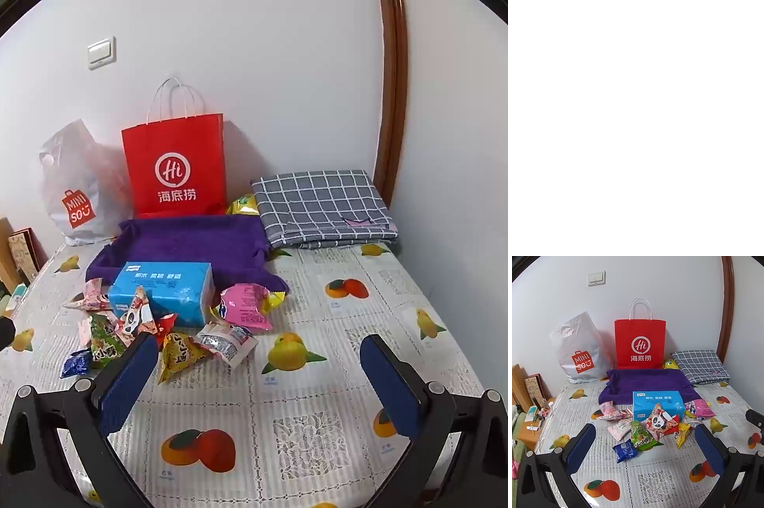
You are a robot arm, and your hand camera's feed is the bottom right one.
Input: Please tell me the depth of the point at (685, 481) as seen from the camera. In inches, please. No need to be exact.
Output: ~7in
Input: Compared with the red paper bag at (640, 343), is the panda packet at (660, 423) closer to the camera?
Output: yes
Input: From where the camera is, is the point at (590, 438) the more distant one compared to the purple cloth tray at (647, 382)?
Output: no
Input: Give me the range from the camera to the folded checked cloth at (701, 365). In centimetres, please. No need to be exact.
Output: ~61cm
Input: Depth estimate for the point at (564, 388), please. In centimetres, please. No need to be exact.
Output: ~50cm
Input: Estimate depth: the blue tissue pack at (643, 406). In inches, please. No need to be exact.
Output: ~13in
